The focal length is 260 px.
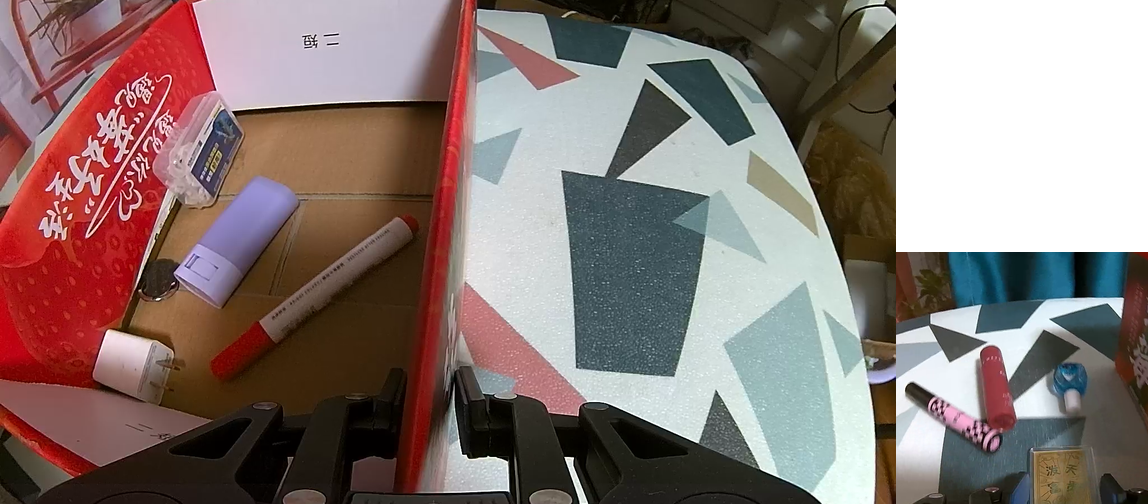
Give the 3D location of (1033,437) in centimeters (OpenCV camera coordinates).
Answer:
(0.9, 4.7, 20.0)

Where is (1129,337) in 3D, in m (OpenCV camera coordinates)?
(0.093, -0.038, 0.210)

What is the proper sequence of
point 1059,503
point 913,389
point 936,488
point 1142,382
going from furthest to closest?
point 913,389 > point 1142,382 > point 936,488 > point 1059,503

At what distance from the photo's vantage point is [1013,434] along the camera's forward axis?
0.672ft

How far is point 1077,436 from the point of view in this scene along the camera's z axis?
0.20 m

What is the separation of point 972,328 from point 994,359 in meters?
0.13

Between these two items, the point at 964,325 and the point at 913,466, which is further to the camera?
the point at 964,325

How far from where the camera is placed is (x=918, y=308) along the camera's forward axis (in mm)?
944

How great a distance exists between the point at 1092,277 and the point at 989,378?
33.5 cm

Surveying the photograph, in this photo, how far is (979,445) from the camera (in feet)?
0.64

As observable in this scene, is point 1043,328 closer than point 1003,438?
No

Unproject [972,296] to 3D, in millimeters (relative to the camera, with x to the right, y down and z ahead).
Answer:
(-92, -149, 443)

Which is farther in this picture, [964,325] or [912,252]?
[912,252]

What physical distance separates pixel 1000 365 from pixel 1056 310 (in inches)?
7.30

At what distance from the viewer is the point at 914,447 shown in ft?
0.67

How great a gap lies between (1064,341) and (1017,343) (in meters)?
0.06

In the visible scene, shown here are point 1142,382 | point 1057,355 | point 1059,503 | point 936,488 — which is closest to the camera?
point 1059,503

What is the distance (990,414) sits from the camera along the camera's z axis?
0.657 feet

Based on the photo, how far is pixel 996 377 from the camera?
0.757ft

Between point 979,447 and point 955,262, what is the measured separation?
0.32 metres

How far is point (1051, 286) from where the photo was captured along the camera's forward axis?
43.2cm

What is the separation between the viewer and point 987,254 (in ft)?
1.30
